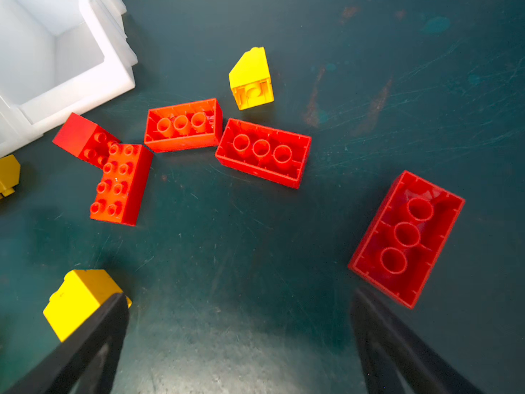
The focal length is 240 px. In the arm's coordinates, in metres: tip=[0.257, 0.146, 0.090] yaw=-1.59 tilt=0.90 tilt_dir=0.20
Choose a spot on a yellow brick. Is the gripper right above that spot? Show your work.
Yellow brick: at (248, 76)
Where the gripper would land: (257, 293)
Offset right in the picture ≈ 0.005 m (measured parallel to the ground, though from here the point appears left of the landing spot)
Offset up in the picture ≈ 0.145 m
Picture right, in the arm's axes = (cos(yaw), sin(yaw)) = (cos(-1.59), sin(-1.59)) = (-0.019, -1.000)
Picture up, in the arm's axes = (-sin(yaw), cos(yaw)) = (1.000, -0.019)
Move = offset right * picture right + offset up * picture up = 0.005 * (-0.019, -1.000) + 0.145 * (1.000, -0.019) = (0.145, -0.008) m
Goal = tip + move = (0.257, 0.146) + (0.145, -0.008) = (0.402, 0.138) m
Length of the move = sqrt(0.145^2 + (-0.008)^2) = 0.145 m
Lined up (within 0.02 m)? 0.145 >= 0.02, so no
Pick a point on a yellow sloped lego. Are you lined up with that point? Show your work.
Yellow sloped lego: at (88, 287)
Where the gripper would land: (257, 293)
Offset right in the picture ≈ -0.114 m
Offset up in the picture ≈ 0.004 m
Picture right, in the arm's axes = (cos(yaw), sin(yaw)) = (cos(-1.59), sin(-1.59)) = (-0.019, -1.000)
Picture up, in the arm's axes = (-sin(yaw), cos(yaw)) = (1.000, -0.019)
Move = offset right * picture right + offset up * picture up = -0.114 * (-0.019, -1.000) + 0.004 * (1.000, -0.019) = (0.006, 0.114) m
Goal = tip + move = (0.257, 0.146) + (0.006, 0.114) = (0.263, 0.260) m
Length of the move = sqrt(0.006^2 + 0.114^2) = 0.114 m
Lined up (within 0.02 m)? 0.114 >= 0.02, so no
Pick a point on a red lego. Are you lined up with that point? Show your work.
Red lego: at (399, 250)
Where the gripper would land: (257, 293)
Offset right in the picture ≈ 0.084 m
Offset up in the picture ≈ 0.022 m
Picture right, in the arm's axes = (cos(yaw), sin(yaw)) = (cos(-1.59), sin(-1.59)) = (-0.019, -1.000)
Picture up, in the arm's axes = (-sin(yaw), cos(yaw)) = (1.000, -0.019)
Move = offset right * picture right + offset up * picture up = 0.084 * (-0.019, -1.000) + 0.022 * (1.000, -0.019) = (0.020, -0.084) m
Goal = tip + move = (0.257, 0.146) + (0.020, -0.084) = (0.277, 0.062) m
Length of the move = sqrt(0.020^2 + (-0.084)^2) = 0.086 m
Lined up (within 0.02 m)? 0.086 >= 0.02, so no
